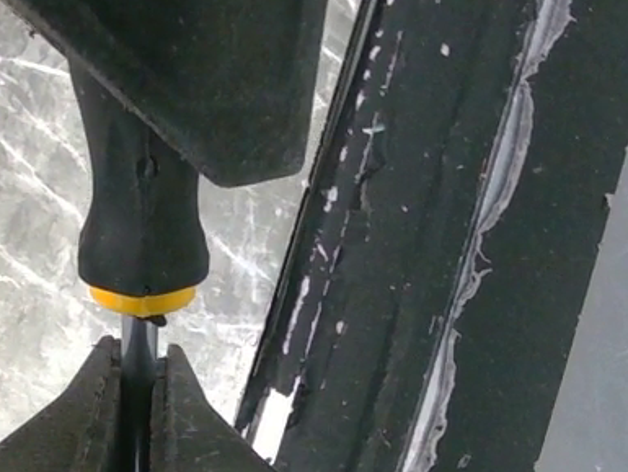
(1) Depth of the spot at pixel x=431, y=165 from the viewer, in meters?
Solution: 0.298 m
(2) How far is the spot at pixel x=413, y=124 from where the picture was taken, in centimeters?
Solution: 29.6 cm
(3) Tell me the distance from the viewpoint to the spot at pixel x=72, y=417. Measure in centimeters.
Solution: 9.4 cm
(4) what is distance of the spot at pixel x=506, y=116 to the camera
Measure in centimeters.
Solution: 30.6 cm
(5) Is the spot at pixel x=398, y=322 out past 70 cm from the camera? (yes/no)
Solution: no
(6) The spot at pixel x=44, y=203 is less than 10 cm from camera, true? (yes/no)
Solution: no
